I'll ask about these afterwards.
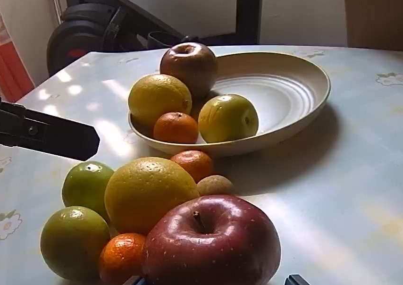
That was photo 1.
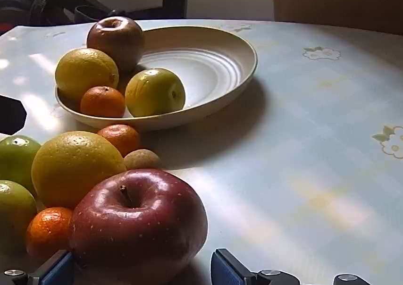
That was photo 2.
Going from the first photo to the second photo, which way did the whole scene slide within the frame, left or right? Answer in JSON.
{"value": "left"}
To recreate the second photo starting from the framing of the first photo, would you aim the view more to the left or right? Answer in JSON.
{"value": "right"}
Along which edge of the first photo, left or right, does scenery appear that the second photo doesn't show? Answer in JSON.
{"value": "left"}
